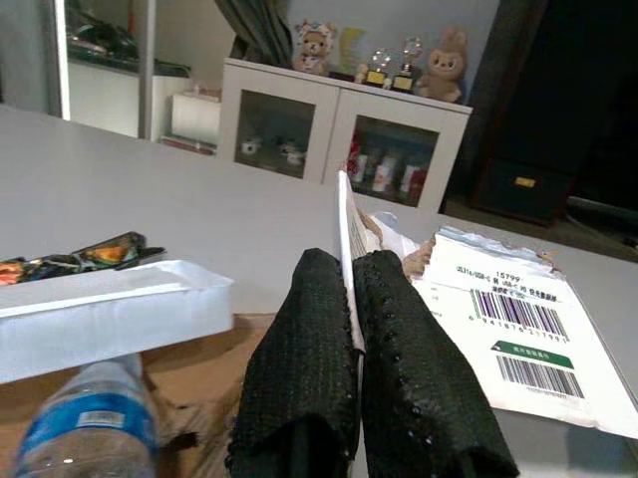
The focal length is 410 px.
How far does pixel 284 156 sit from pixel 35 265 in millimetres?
955

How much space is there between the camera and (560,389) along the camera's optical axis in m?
0.125

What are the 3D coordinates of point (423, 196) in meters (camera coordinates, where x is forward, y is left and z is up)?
(1.126, -0.301, 0.107)

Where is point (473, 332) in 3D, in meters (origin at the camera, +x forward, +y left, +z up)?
(0.137, -0.054, -0.033)

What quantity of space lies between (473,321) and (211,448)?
135mm

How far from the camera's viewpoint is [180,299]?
24.1 centimetres

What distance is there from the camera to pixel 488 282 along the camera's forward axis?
6.28 inches

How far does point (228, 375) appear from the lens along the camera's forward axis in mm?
236

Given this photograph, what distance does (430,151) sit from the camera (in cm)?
109.7

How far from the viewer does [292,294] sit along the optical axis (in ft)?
0.252

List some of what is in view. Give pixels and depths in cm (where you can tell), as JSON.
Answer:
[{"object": "thin white sheet", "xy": [346, 239]}, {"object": "barcode-labelled mailer", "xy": [509, 329], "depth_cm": 14.2}]

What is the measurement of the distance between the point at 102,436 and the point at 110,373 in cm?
3.4

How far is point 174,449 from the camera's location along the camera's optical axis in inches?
7.43

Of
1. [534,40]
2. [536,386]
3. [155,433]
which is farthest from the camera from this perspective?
[534,40]

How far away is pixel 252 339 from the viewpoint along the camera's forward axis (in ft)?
0.881

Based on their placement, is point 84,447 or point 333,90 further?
point 333,90

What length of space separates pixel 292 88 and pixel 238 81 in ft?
0.518

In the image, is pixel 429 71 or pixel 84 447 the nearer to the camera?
pixel 84 447
